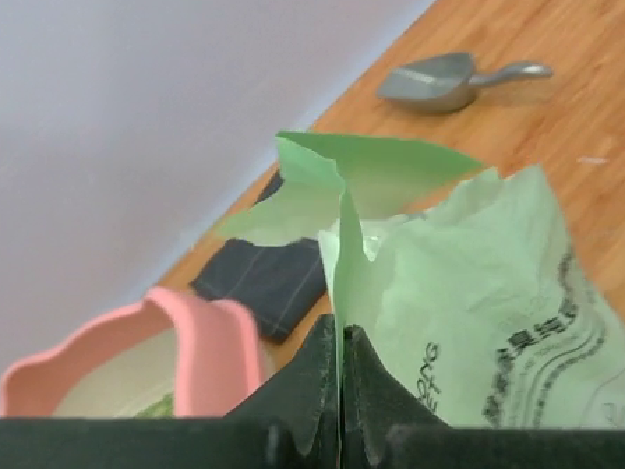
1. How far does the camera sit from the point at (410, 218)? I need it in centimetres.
approximately 21.0 centimetres
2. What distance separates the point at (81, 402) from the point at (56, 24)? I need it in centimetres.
approximately 41.8 centimetres
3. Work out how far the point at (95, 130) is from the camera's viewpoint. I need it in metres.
approximately 0.692 metres
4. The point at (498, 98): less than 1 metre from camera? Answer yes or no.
yes
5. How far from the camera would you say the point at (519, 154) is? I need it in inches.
approximately 21.9 inches
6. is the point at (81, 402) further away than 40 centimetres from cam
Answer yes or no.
yes
